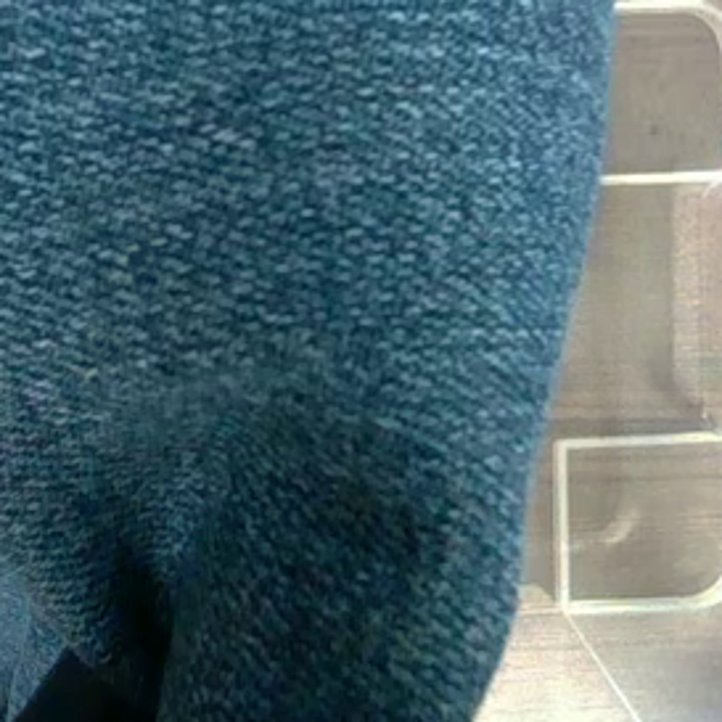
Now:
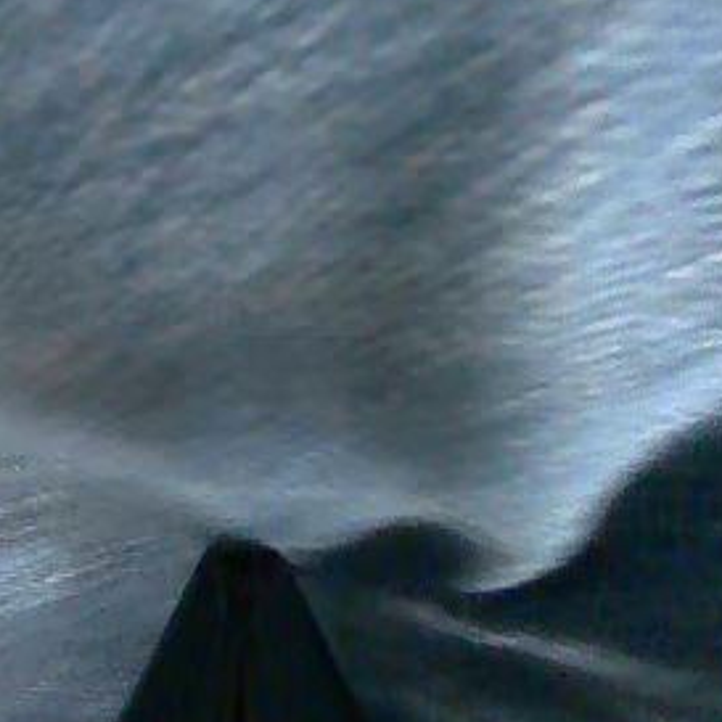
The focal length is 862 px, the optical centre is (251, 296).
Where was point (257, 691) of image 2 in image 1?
on the gripper
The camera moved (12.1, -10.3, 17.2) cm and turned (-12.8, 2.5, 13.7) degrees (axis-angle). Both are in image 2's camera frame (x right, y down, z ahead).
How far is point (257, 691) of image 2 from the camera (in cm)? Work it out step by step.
Match in image 1: it moves with the camera, so can't triangulate
Depth by eye ≈ 6.5 cm
